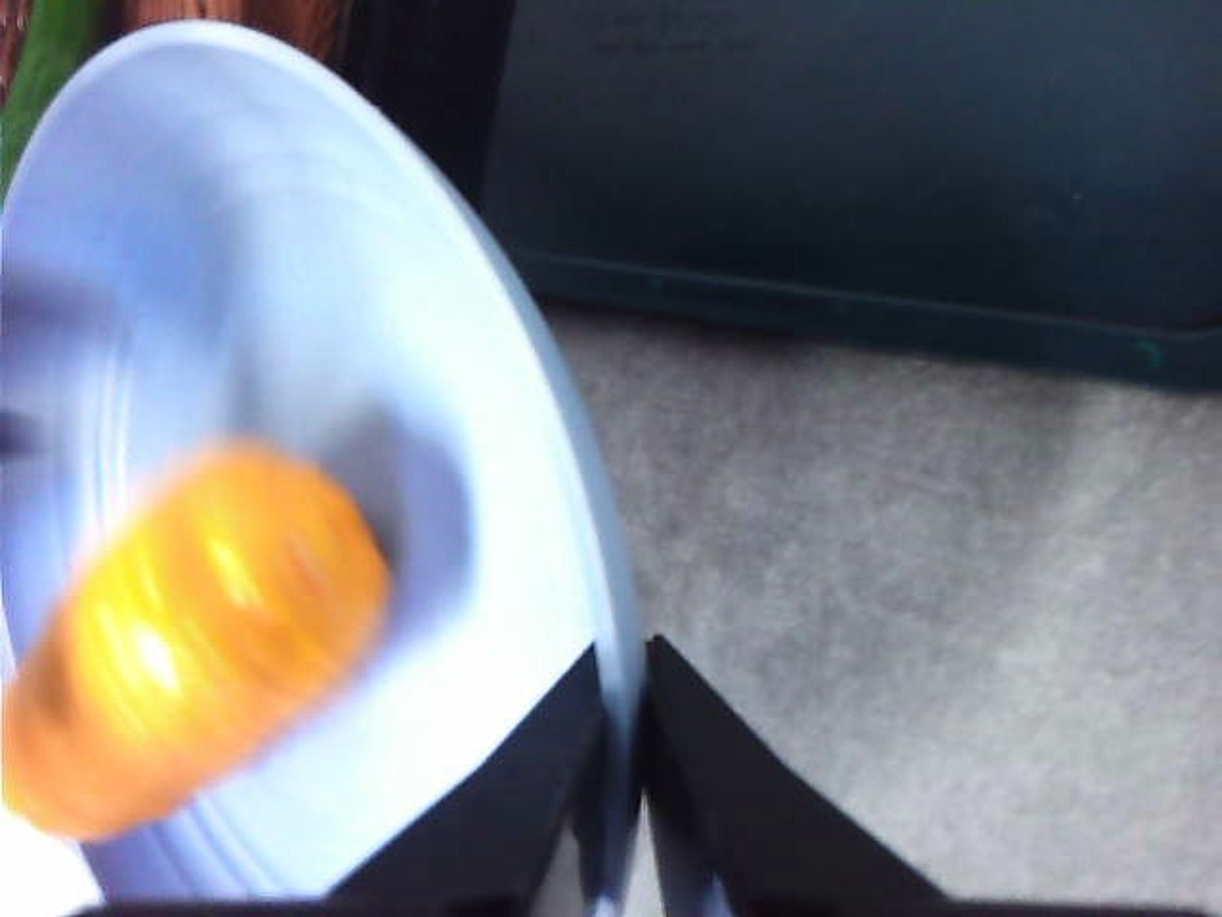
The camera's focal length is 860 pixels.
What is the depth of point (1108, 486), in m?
0.172
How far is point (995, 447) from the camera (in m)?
0.183
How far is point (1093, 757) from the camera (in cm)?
17.1
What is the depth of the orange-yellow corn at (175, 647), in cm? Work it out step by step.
Actual size ≈ 4.5 cm
Edge pixels: (89, 561), (270, 742)
Size in the image = √((270 - 89)² + (742 - 561)²) = 256 px
Depth = focal length · actual size / size in the image = 860 · 4.5 / 256 = 15.1 cm
